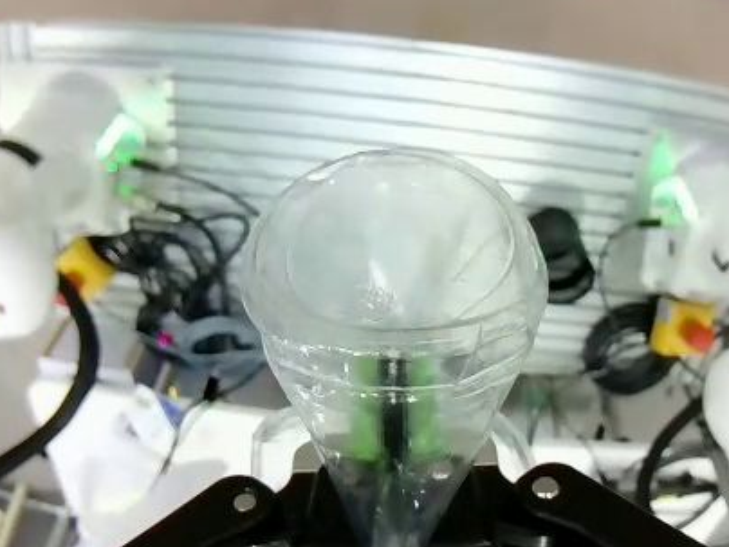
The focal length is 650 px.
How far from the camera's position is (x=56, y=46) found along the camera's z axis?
0.720m

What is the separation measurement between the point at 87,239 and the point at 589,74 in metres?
0.685

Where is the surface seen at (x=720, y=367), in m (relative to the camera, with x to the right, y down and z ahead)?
(0.306, 0.085, 0.511)

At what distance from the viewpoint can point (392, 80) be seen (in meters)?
0.734

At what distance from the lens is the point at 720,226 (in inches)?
25.92

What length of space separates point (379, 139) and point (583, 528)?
0.708 m

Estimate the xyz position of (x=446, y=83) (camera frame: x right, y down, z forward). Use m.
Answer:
(0.094, -0.216, 0.731)

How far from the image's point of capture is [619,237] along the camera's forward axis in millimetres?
805

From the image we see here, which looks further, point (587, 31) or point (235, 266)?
point (235, 266)

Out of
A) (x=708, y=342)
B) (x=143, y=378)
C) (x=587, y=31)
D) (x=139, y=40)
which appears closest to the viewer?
(x=587, y=31)

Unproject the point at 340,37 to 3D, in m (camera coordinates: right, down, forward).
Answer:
(-0.028, -0.264, 0.708)

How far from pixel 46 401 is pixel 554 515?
1009 millimetres

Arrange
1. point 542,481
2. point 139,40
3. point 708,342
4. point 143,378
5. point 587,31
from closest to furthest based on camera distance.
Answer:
point 542,481 < point 587,31 < point 139,40 < point 708,342 < point 143,378

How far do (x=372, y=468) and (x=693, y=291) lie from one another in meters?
0.785

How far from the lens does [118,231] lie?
833 millimetres

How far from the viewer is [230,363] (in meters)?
0.956

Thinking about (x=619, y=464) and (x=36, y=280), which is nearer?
(x=36, y=280)

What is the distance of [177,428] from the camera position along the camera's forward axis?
0.931 metres

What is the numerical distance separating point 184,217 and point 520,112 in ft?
1.433

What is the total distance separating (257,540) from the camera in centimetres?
10.0

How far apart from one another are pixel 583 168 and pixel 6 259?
0.642 m

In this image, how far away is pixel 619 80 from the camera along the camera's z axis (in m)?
0.702

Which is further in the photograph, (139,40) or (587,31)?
(139,40)
